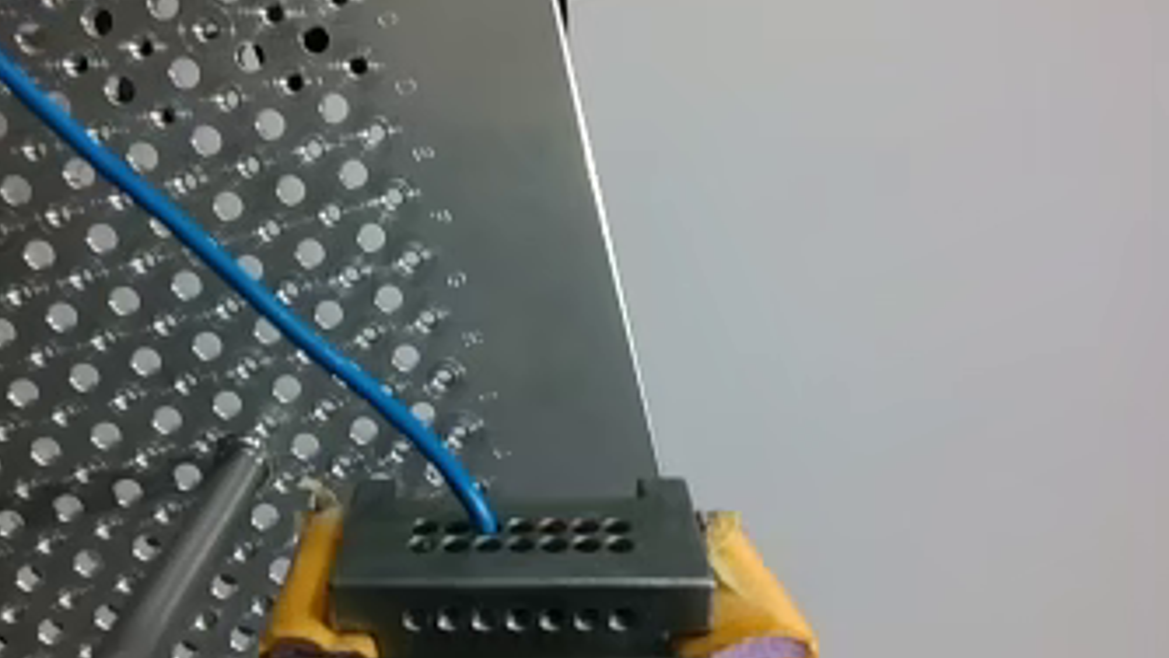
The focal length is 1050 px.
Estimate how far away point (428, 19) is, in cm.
31.7
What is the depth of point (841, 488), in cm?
36.6
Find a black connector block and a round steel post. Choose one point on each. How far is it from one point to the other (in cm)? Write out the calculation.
Black connector block: at (526, 565), depth ~ 11.5 cm
Round steel post: at (166, 600), depth ~ 23.6 cm
Gap across the image ~ 8.2 cm
Depth gap = 23.6 - 11.5 = 12.1 cm
Distance = sqrt(gap across the image**2 + depth gap**2) = sqrt(8.2**2 + 12.1**2) = 14.6 cm
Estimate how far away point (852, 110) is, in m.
0.338
